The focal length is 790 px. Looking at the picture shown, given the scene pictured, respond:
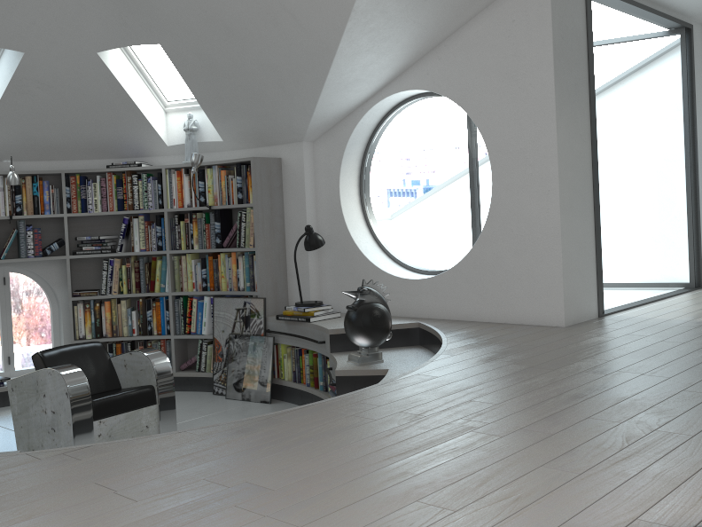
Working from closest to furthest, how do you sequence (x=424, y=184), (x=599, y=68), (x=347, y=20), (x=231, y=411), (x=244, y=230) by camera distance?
(x=347, y=20)
(x=231, y=411)
(x=244, y=230)
(x=424, y=184)
(x=599, y=68)

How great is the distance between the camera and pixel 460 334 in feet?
17.2

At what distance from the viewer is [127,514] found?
87.2 inches

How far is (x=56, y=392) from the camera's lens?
188 inches

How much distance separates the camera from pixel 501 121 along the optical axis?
18.3 feet

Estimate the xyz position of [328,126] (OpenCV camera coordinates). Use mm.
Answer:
(-191, -1151, 6565)

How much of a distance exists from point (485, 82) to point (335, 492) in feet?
13.0

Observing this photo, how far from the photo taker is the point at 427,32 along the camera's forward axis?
560 centimetres

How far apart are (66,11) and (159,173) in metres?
1.73

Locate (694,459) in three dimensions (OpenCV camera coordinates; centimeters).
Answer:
(107, 61, 253)

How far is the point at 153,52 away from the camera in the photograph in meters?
20.2

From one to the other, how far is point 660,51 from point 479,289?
24.9 m

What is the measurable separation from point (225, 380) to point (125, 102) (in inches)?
101

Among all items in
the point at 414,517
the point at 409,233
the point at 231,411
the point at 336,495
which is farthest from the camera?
the point at 409,233

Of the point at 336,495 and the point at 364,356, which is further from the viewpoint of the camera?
the point at 364,356

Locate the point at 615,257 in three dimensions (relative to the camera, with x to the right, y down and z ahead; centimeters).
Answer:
(933, -22, 2830)

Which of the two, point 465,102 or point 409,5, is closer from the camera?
point 409,5

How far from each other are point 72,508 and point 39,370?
2.85 metres

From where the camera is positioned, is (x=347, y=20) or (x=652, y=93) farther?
(x=652, y=93)

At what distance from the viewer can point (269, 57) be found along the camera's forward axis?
18.7ft

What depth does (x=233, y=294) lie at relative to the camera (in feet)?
22.5

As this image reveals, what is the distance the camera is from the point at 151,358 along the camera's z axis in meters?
5.27

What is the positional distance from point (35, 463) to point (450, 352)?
2512mm
